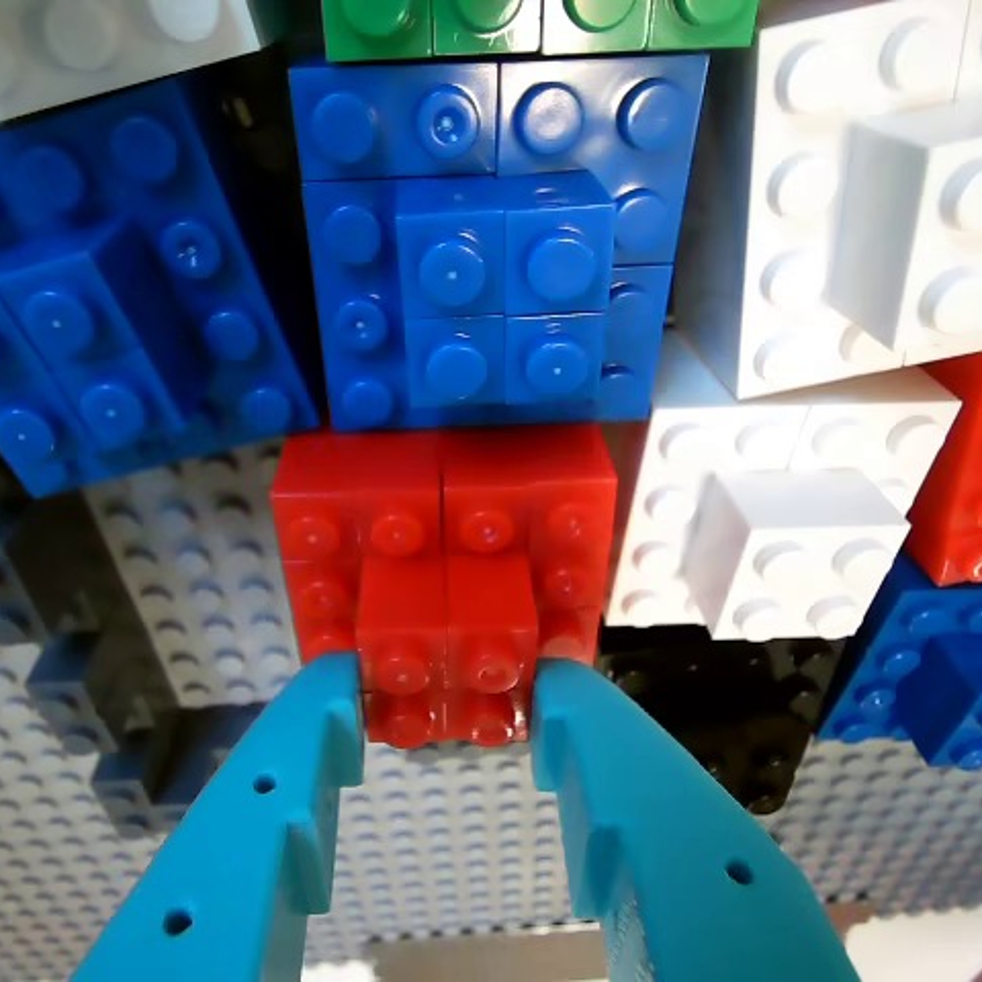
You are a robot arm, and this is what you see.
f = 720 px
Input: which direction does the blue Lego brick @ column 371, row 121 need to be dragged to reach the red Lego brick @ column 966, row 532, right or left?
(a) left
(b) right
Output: (b)
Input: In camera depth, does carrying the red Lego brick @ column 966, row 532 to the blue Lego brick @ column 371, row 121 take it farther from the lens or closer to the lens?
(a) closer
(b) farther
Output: (a)
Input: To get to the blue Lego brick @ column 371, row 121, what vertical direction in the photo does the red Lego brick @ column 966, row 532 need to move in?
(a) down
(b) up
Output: (b)
